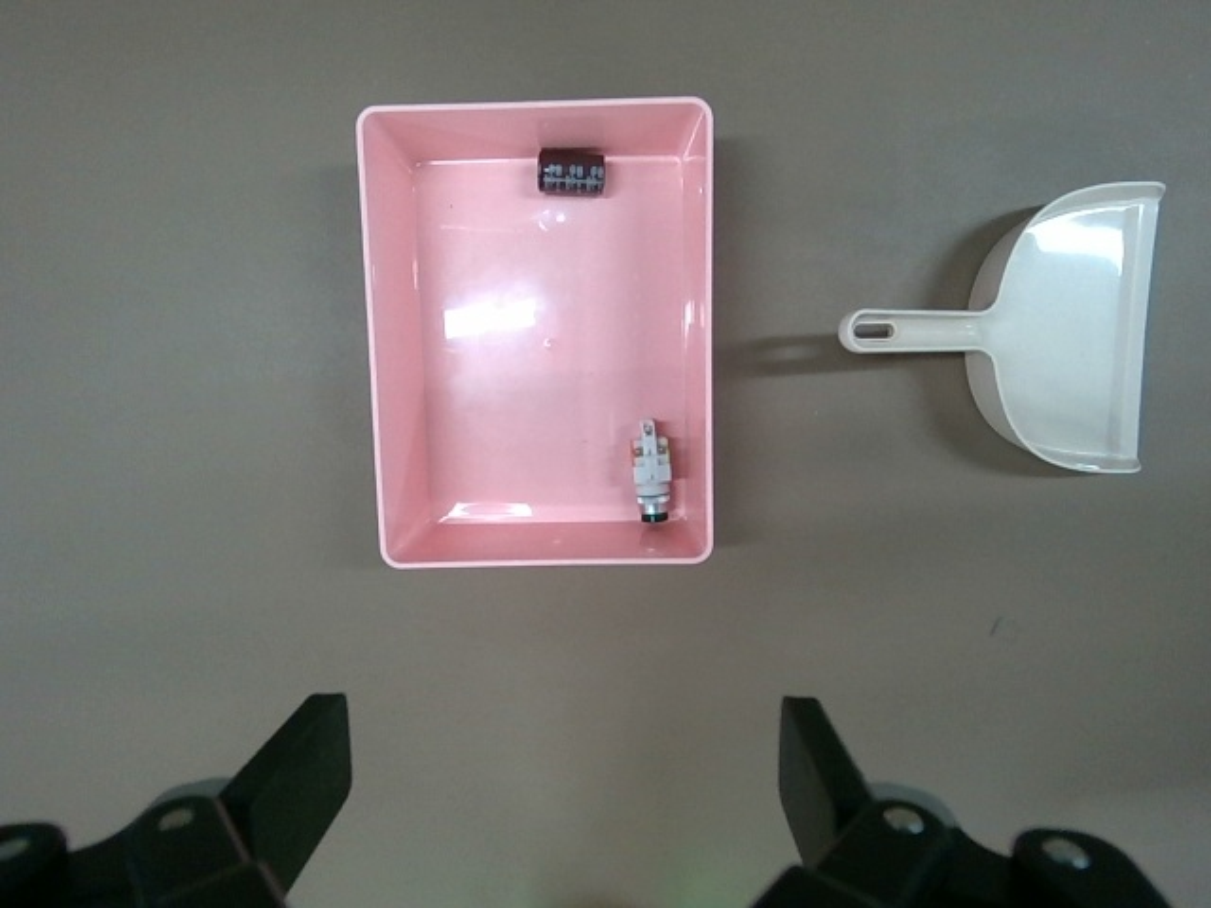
Does the dark cylinder at [572, 171] fit in 2 cm of space side to side?
no
Between the pink bin at [534, 549] and the beige dustpan at [1060, 331], what's the distance? (Unit: centimetres) Answer in a sentence.
The distance is about 47.0 cm.
depth of the pink bin at [534, 549]
(Unit: centimetres) Tell me briefly.
55.5 cm, roughly.
What's the end-to-end length of the dark cylinder at [572, 171]? (Unit: centimetres) Tell me briefly.
Approximately 5.1 cm.
